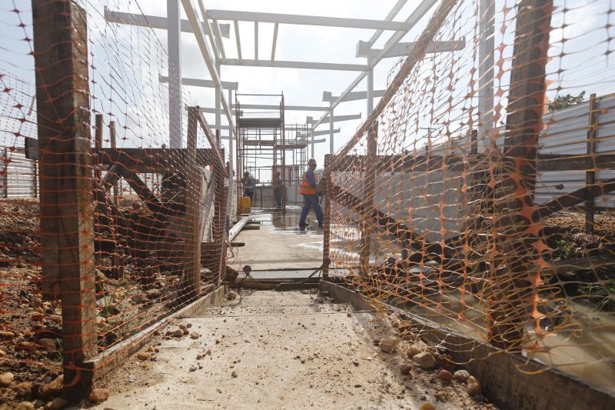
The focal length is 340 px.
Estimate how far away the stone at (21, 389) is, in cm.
155.5
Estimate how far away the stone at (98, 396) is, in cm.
154.1
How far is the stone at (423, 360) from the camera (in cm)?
180.2
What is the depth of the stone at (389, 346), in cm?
200.8
